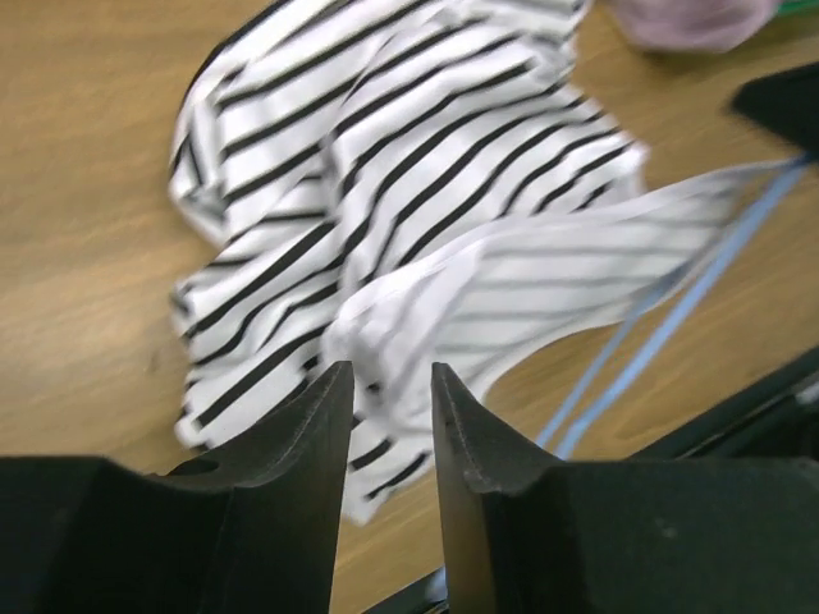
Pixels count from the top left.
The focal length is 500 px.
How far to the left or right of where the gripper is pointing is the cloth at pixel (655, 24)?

183 millimeters right

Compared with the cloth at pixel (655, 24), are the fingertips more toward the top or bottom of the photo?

bottom

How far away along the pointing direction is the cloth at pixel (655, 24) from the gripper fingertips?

309 millimeters

